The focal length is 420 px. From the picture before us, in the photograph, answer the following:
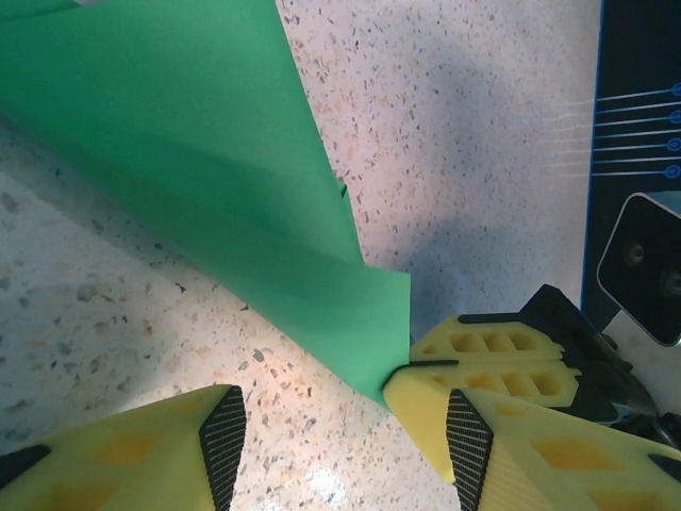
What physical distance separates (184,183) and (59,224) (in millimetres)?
28

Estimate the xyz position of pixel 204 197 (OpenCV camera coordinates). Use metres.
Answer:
(-0.034, -0.014, 0.104)

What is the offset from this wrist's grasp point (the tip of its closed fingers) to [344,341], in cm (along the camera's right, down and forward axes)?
(0.0, -0.6, 4.2)

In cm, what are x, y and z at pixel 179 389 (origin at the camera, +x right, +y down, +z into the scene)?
(-4.1, 3.4, 10.5)

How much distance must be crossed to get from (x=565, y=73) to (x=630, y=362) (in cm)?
35.4

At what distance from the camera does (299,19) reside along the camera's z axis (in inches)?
5.04

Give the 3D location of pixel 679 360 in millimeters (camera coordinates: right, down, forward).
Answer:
(121, 38, 146)

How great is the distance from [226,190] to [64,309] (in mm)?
46

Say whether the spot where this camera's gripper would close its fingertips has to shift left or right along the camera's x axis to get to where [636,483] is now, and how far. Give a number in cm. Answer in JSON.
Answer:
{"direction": "right", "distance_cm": 3.9}

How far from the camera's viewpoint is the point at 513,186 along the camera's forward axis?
0.31 m

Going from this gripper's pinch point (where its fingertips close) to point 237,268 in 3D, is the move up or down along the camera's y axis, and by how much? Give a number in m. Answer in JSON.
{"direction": "up", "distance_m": 0.030}

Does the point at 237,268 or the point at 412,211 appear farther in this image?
the point at 412,211

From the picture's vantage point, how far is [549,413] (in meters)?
0.07

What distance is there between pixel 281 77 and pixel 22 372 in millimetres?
94

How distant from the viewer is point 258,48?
0.11m

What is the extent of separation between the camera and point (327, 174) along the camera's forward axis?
13.8cm

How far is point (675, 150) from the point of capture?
548 mm

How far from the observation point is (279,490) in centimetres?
13.6

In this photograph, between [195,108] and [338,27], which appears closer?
[195,108]

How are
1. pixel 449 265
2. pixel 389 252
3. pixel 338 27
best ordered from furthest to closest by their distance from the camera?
pixel 449 265 → pixel 389 252 → pixel 338 27

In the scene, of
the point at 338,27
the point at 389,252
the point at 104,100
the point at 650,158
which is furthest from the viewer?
the point at 650,158

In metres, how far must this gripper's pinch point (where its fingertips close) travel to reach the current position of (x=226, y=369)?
0.04

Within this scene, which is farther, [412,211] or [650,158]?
[650,158]

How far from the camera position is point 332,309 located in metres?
0.13

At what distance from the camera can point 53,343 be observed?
0.08 metres

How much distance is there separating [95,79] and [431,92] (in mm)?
153

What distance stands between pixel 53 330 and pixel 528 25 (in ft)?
1.16
